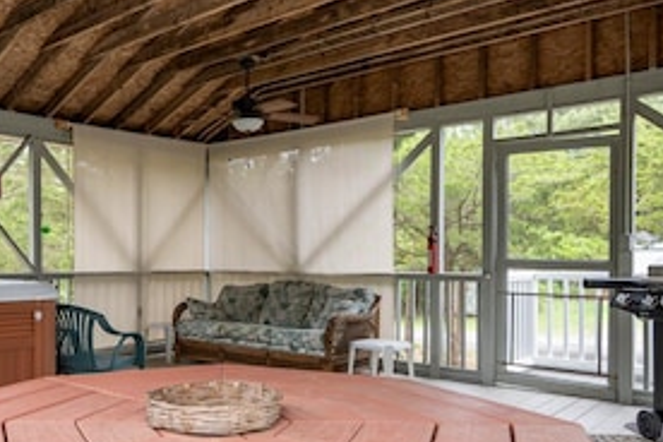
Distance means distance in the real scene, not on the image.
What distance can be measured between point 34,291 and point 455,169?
497cm

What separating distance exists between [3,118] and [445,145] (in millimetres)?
4647

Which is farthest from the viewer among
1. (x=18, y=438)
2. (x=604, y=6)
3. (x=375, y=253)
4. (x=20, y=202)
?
(x=20, y=202)

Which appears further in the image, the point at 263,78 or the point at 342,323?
the point at 263,78

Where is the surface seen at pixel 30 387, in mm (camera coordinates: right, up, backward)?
(-953, -528, -1850)

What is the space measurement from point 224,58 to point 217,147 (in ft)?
6.03

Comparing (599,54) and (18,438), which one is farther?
(599,54)

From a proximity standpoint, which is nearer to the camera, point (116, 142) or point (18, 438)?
point (18, 438)

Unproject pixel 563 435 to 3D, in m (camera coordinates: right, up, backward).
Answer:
(0.52, -0.51, -1.61)

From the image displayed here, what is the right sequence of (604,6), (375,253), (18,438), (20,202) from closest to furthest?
1. (18,438)
2. (604,6)
3. (375,253)
4. (20,202)

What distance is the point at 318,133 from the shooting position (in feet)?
24.8

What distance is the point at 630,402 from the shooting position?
580cm

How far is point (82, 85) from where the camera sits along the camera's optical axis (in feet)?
22.3

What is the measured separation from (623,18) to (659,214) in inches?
68.0

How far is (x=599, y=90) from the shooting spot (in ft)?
20.3

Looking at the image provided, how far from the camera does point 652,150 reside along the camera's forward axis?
20.7 feet

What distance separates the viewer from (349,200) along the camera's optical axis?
7279 millimetres

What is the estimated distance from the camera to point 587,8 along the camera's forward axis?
19.4 feet

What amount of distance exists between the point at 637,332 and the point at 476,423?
4.86 metres

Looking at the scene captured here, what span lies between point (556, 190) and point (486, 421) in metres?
5.22

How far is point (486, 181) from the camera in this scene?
6665 millimetres

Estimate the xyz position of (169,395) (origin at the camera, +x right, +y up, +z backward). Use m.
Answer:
(-0.43, -0.46, -1.60)

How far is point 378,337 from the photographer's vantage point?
678cm
